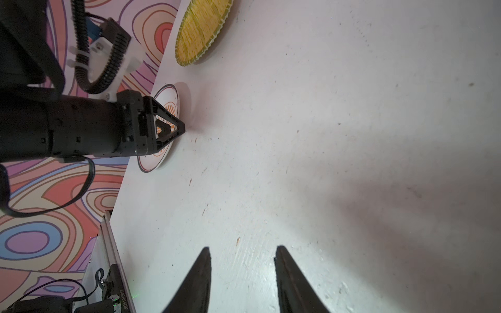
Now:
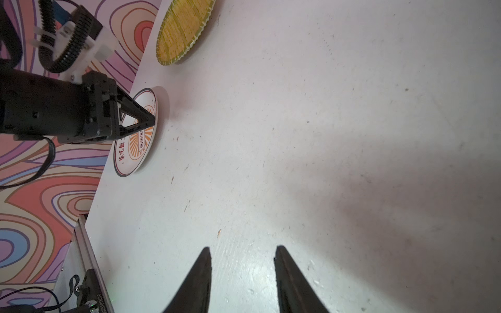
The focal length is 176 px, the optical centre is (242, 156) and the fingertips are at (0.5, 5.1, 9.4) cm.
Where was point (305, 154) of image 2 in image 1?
[336, 161]
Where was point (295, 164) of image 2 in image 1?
[323, 171]
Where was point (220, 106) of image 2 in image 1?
[239, 106]
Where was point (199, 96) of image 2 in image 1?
[218, 96]
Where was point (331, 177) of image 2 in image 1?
[368, 188]
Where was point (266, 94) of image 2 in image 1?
[290, 93]
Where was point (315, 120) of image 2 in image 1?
[348, 121]
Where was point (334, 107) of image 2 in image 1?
[372, 107]
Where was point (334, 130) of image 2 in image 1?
[373, 134]
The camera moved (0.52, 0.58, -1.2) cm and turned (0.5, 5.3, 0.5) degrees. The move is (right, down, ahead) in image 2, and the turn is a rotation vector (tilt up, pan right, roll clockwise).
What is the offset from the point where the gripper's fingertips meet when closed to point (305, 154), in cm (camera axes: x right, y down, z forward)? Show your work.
Match in image 1: (336, 161)
Lens distortion: small
Corrected for the turn = (336, 161) rotated by (-0.5, -5.3, -0.5) degrees = (316, 162)
Shift in x = 316 - 305 = 11 px
Pixels from centre = 316 - 242 = 74 px
Depth = (focal length * move right - pixels from centre * move ahead) / shift = (176 * 0.52 - 74 * (-1.2)) / 11 = (91.52 - (-88.8)) / 11 = 180.32 / 11 = 16.4 cm
Right of the camera ≈ 6.0 cm
Down from the camera ≈ -0.1 cm
From the fingertips = (right, down, depth) - fingertips = (6.0, -0.1, 16.4) - (0.5, 5.1, 9.4) = (5.5, -5.2, 7.0) cm
Between the fingers? no
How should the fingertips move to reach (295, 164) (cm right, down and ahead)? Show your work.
Match in image 1: (323, 171)
Lens distortion: small
Corrected for the turn = (323, 171) rotated by (-0.5, -5.3, -0.5) degrees = (304, 171)
Shift in x = 304 - 295 = 9 px, too small to triangulate
Depth by eye ≈ 16.7 cm
Right of the camera = (x - centre x) * depth / focal length = (295 - 242) * 16.7 / 176 = 5.0 cm
Down from the camera = (y - centre y) * depth / focal length = (164 - 156) * 16.7 / 176 = 0.8 cm
From the fingertips = (right, down, depth) - fingertips = (5.0, 0.8, 16.7) - (0.5, 5.1, 9.4) = (4.5, -4.3, 7.3) cm
Between the fingers? no
